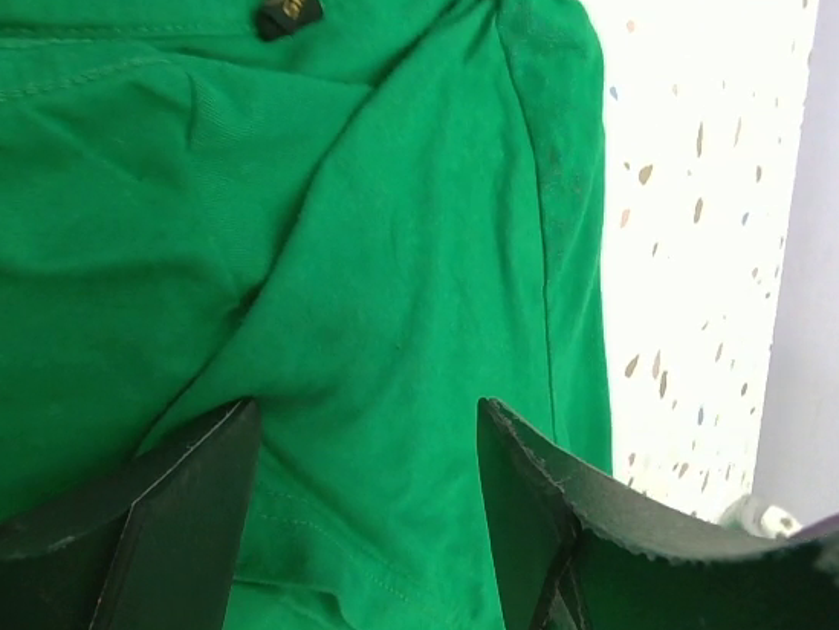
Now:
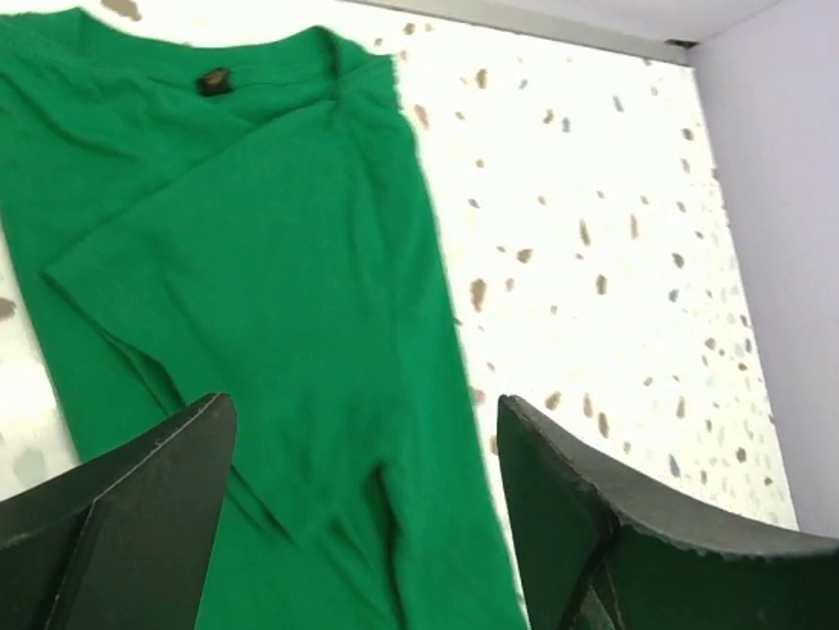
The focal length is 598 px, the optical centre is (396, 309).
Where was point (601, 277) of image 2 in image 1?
[700, 200]
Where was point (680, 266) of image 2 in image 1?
[758, 181]
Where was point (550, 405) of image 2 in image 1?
[629, 371]
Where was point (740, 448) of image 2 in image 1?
[745, 383]
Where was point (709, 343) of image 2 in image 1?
[754, 272]
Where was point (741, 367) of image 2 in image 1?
[767, 297]
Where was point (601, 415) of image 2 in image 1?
[664, 373]
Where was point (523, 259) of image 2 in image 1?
[643, 179]
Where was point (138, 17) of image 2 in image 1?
out of view
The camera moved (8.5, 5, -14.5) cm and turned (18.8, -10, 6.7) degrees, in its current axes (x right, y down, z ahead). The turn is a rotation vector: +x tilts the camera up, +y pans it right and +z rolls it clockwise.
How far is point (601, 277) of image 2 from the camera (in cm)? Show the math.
Match in image 1: (700, 200)
Lens distortion: small
Corrected for the turn = (700, 200) rotated by (-18.8, 10, -6.7) degrees = (834, 352)
Shift in x = 834 − 601 = 233 px
Pixels from centre = 834 − 396 = 438 px
Depth = (focal length × move right − pixels from centre × move ahead) ÷ shift = (598 × 8.5 − 438 × (-14.5)) ÷ 233 = (5083 − (-6351)) ÷ 233 = 11434 ÷ 233 = 49.1 cm
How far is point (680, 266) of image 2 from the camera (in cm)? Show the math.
Match in image 1: (758, 181)
Lens distortion: small
Corrected for the turn = (758, 181) rotated by (-18.8, 10, -6.7) degrees = (897, 324)
Shift in x = 897 − 680 = 217 px
Pixels from centre = 897 − 396 = 501 px
Depth = (focal length × move right − pixels from centre × move ahead) ÷ shift = (598 × 8.5 − 501 × (-14.5)) ÷ 217 = (5083 − (-7264.5)) ÷ 217 = 12347.5 ÷ 217 = 56.9 cm
